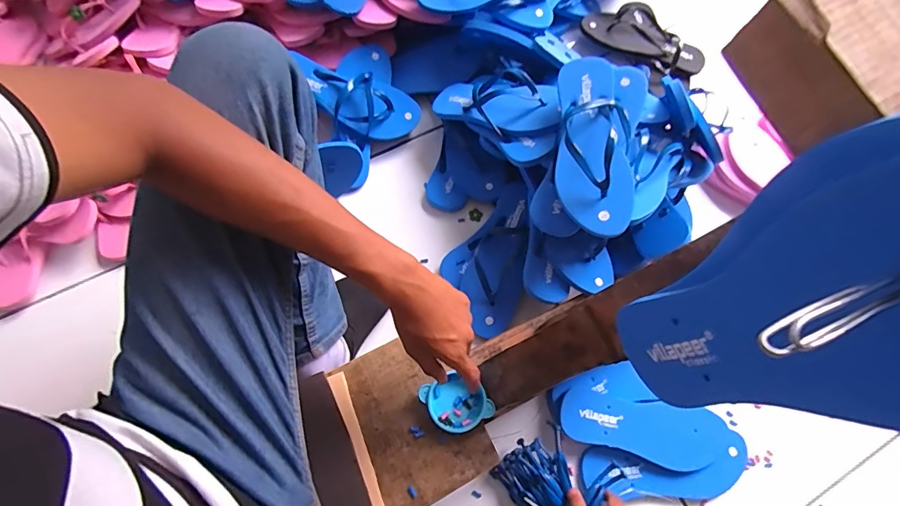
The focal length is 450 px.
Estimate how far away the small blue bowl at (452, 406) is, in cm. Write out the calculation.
Opposite edges: (434, 381), (466, 432)
Physical size: about 7.5 cm
Size in pixels = sqrt((466 - 434)^2 + (432 - 381)^2) = 60 px
Depth = focal length * physical size / size in pixels = 450 * 7.5 / 60 = 56.2 cm
